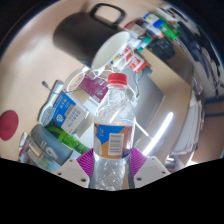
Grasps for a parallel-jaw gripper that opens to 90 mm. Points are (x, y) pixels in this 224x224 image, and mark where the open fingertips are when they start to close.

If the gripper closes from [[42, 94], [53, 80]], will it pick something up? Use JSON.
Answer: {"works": true}

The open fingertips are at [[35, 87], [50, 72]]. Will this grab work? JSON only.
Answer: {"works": false, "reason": "misses"}

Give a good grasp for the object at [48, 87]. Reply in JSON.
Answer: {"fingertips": [[40, 93], [53, 80]]}

